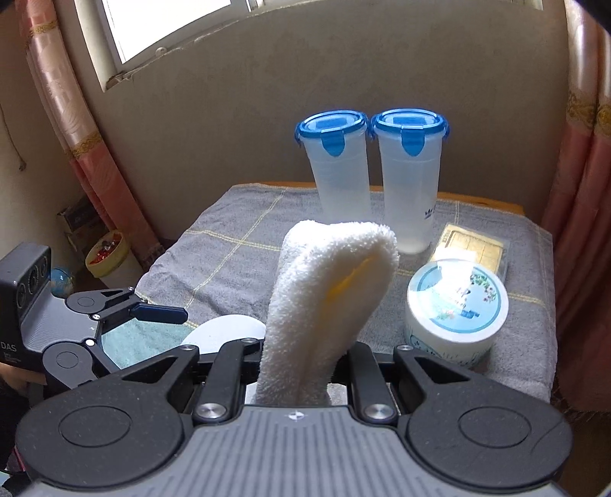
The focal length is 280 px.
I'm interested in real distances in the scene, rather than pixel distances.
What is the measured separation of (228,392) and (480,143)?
66.7 centimetres

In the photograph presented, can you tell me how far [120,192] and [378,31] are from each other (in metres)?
1.284

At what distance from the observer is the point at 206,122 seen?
0.776 metres

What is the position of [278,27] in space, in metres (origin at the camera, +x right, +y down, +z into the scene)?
(-0.040, -0.542, 0.489)

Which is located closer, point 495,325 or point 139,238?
point 495,325

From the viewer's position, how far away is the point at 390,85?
0.501 m

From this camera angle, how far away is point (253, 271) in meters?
0.391

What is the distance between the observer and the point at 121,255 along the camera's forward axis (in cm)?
117.9

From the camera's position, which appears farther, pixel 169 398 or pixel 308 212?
pixel 308 212

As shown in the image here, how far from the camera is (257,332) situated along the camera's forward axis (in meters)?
0.228

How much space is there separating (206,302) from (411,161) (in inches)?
11.94

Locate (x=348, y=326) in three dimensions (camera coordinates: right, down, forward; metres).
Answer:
(0.016, 0.019, 0.082)

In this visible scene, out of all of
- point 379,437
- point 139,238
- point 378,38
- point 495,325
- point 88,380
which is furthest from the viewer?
point 139,238

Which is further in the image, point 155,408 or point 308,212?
point 308,212

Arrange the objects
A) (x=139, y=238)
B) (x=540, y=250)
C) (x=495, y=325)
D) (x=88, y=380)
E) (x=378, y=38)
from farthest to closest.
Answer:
(x=139, y=238) → (x=378, y=38) → (x=540, y=250) → (x=495, y=325) → (x=88, y=380)

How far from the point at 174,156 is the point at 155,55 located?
40.2 centimetres

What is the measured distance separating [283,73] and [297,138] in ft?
1.398

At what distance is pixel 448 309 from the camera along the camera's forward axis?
0.695 ft

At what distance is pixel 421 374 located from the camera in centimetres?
6.9

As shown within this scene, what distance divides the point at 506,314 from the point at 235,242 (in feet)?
1.267

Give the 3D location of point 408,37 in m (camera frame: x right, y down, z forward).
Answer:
(0.228, -0.453, 0.404)

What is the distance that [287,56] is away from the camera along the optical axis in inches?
21.29

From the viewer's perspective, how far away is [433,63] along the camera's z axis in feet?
1.387
